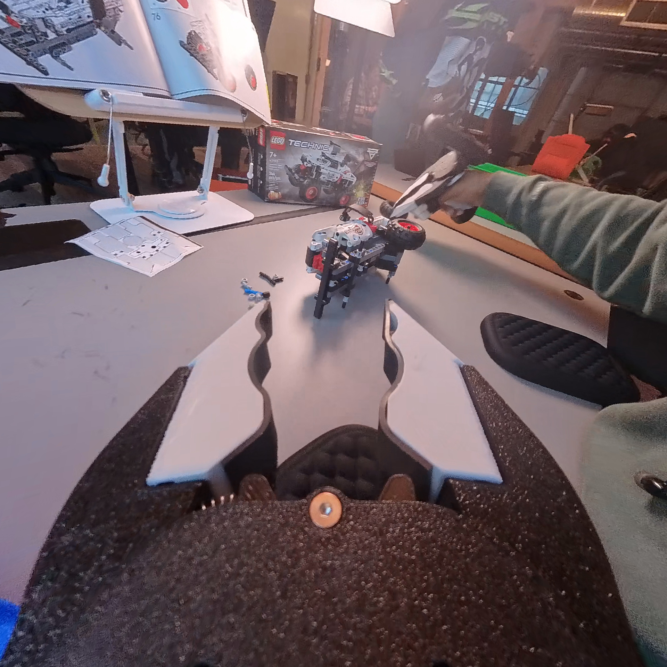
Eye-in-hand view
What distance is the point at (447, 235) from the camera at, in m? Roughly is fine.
0.69
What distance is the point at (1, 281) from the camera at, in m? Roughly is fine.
0.30
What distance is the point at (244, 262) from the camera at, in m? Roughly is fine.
0.42
